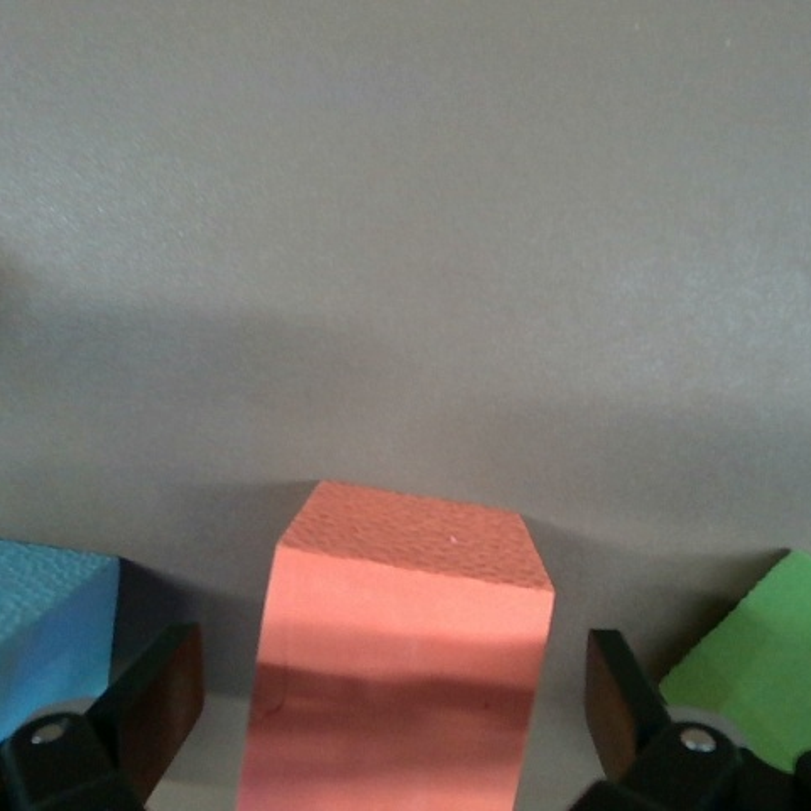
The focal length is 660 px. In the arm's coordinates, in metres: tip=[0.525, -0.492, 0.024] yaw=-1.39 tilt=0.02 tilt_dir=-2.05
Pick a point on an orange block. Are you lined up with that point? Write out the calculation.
Orange block: pixel (406, 620)
Spot straight below the gripper: (395, 660)
Error right in the image ≈ 0.005 m
Error up in the image ≈ 0.022 m
Image right, in the arm's axes = (cos(yaw), sin(yaw)) = (cos(-1.39), sin(-1.39)) = (0.180, -0.984)
Image up, in the arm's axes = (-sin(yaw), cos(yaw)) = (0.984, 0.180)
Move = error right · image right + error up · image up = 0.005 · (0.180, -0.984) + 0.022 · (0.984, 0.180) = (0.023, -0.001) m
Goal = tip + move = (0.525, -0.492) + (0.023, -0.001) = (0.548, -0.493) m
Length of the move = √(0.023² + (-0.001)²) = 0.023 m
Lined up (within 0.02 m)? 0.023 ≥ 0.02, so no
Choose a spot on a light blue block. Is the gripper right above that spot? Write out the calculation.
Light blue block: pixel (0, 624)
Spot straight below the gripper: (395, 660)
Error right in the image ≈ -0.089 m
Error up in the image ≈ 0.017 m
Image right, in the arm's axes = (cos(yaw), sin(yaw)) = (cos(-1.39), sin(-1.39)) = (0.180, -0.984)
Image up, in the arm's axes = (-sin(yaw), cos(yaw)) = (0.984, 0.180)
Move = error right · image right + error up · image up = -0.089 · (0.180, -0.984) + 0.017 · (0.984, 0.180) = (0.001, 0.091) m
Goal = tip + move = (0.525, -0.492) + (0.001, 0.091) = (0.526, -0.401) m
Length of the move = √(0.001² + 0.091²) = 0.091 m
Lined up (within 0.02 m)? 0.091 ≥ 0.02, so no
